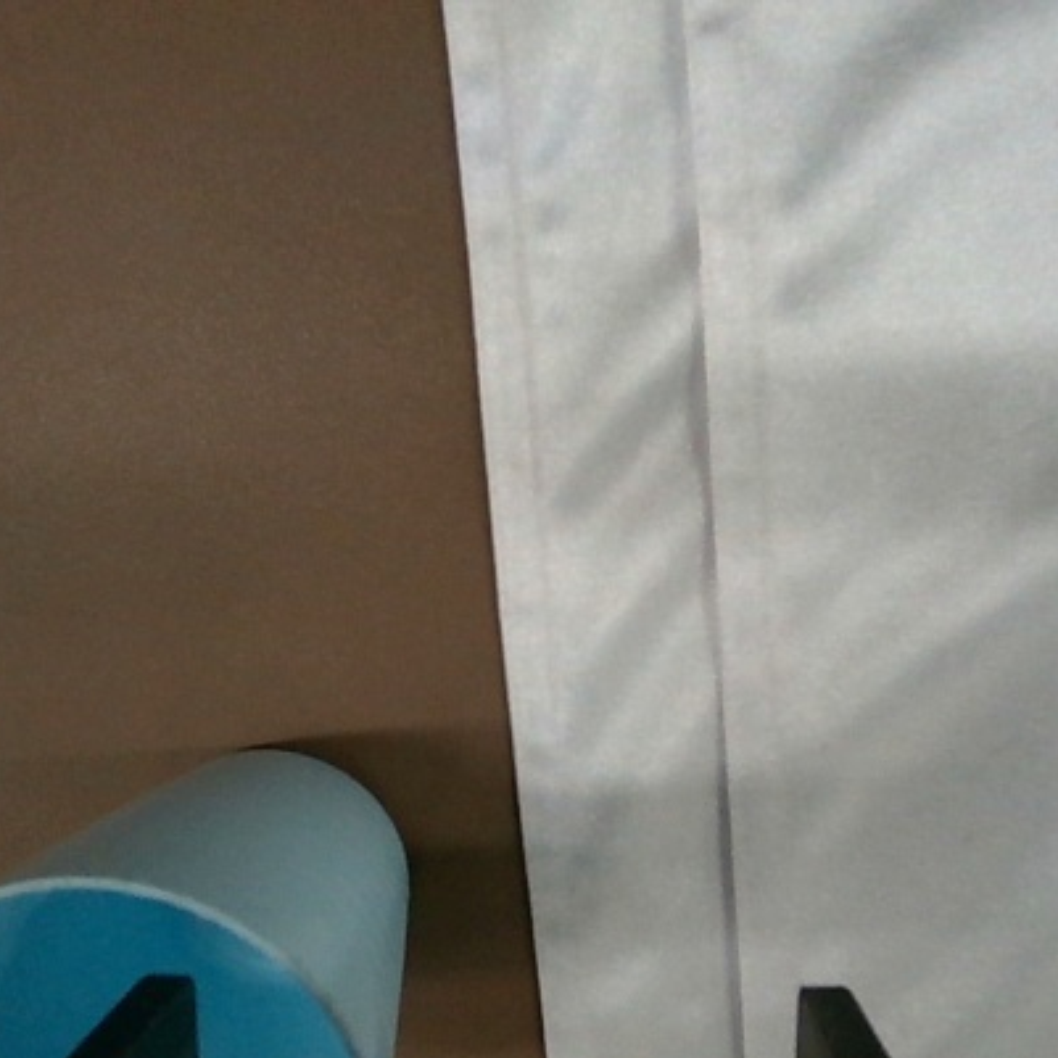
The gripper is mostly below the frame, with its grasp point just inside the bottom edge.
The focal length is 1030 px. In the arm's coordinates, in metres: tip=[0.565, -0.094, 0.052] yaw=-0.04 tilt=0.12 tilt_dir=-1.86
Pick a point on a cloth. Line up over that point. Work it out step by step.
Cloth: at (937, 349)
Where the gripper would land: (521, 882)
Error right in the picture ≈ 0.083 m
Error up in the picture ≈ 0.108 m
Picture right, in the arm's axes = (cos(yaw), sin(yaw)) = (cos(-0.04), sin(-0.04)) = (0.999, -0.040)
Picture up, in the arm's axes = (-sin(yaw), cos(yaw)) = (0.040, 0.999)
Move = error right · picture right + error up · picture up = 0.083 · (0.999, -0.040) + 0.108 · (0.040, 0.999) = (0.087, 0.105) m
Goal = tip + move = (0.565, -0.094) + (0.087, 0.105) = (0.652, 0.011) m
Length of the move = √(0.087² + 0.105²) = 0.136 m
Lined up already (within 0.02 m)? 0.136 ≥ 0.02, so no
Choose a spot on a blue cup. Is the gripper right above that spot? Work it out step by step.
Blue cup: at (251, 882)
Where the gripper would land: (521, 882)
Error right in the picture ≈ -0.034 m
Error up in the picture ≈ 0.031 m
Picture right, in the arm's axes = (cos(yaw), sin(yaw)) = (cos(-0.04), sin(-0.04)) = (0.999, -0.040)
Picture up, in the arm's axes = (-sin(yaw), cos(yaw)) = (0.040, 0.999)
Move = error right · picture right + error up · picture up = -0.034 · (0.999, -0.040) + 0.031 · (0.040, 0.999) = (-0.033, 0.032) m
Goal = tip + move = (0.565, -0.094) + (-0.033, 0.032) = (0.532, -0.062) m
Length of the move = √((-0.033)² + 0.032²) = 0.046 m
Lined up (within 0.02 m)? 0.046 ≥ 0.02, so no
